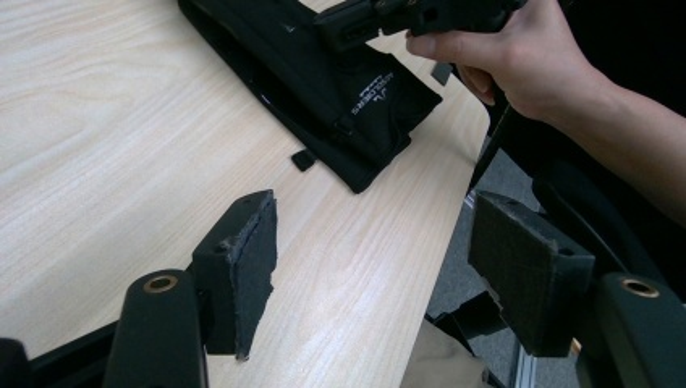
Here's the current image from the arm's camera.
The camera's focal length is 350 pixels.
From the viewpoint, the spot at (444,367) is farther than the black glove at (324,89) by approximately 8.8 cm.
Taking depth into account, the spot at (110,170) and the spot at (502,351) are 125.2 cm apart.
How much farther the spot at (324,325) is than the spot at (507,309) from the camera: 12.1 cm.
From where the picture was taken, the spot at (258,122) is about 24.2 cm away.
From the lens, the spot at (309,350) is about 19.4 cm away.
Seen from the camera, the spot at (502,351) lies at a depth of 112.6 cm.
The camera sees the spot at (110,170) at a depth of 18.1 cm.
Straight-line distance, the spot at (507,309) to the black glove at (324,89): 20.3 cm.
